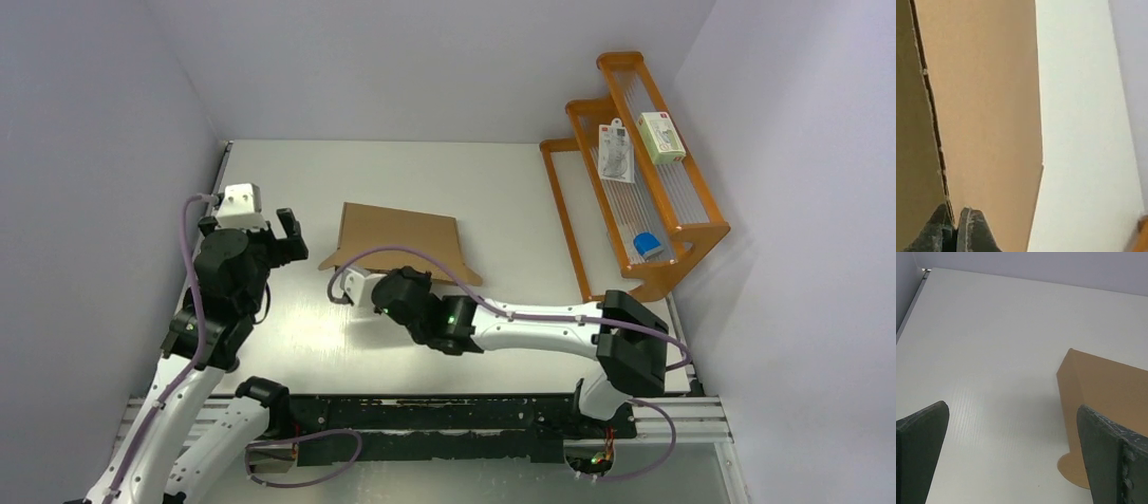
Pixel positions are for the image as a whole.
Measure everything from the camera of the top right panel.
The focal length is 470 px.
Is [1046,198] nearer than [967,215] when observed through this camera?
No

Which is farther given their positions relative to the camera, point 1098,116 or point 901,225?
point 1098,116

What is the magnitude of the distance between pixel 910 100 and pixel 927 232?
0.052 metres

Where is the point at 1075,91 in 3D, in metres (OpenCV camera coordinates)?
(0.060, -0.038, 0.553)

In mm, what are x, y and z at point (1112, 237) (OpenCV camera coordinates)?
(125, 155, 652)

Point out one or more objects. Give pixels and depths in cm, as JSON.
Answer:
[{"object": "paper box", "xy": [966, 64], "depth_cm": 18.2}]

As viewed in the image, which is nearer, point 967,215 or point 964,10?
point 967,215

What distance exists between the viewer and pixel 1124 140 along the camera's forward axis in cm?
67.4

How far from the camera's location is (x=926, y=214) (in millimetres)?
168

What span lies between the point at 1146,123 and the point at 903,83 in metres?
0.555

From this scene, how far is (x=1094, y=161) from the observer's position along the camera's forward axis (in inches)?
23.48

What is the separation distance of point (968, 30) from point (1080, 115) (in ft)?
1.282

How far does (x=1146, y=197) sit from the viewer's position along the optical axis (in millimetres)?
714

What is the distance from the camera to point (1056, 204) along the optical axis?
522 millimetres

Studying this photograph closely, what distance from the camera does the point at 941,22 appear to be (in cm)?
15.7

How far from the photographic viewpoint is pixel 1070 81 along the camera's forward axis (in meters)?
0.543

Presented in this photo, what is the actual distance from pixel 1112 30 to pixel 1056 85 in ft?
0.523

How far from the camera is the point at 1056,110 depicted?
0.520 meters
